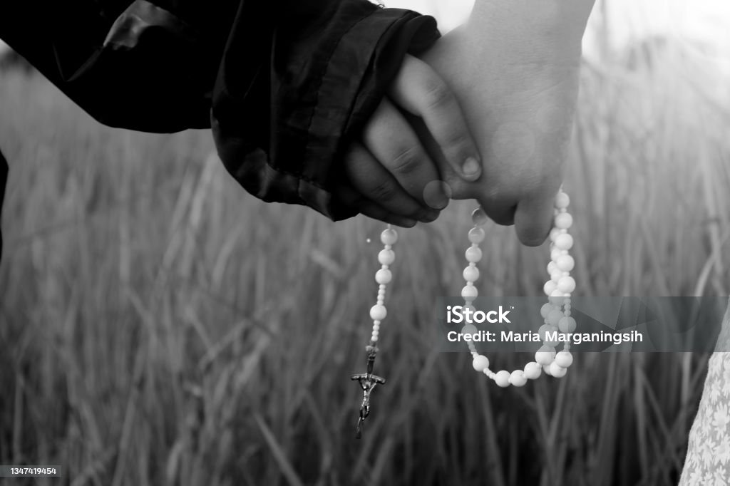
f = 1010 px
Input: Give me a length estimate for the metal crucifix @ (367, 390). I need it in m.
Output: 0.04 m
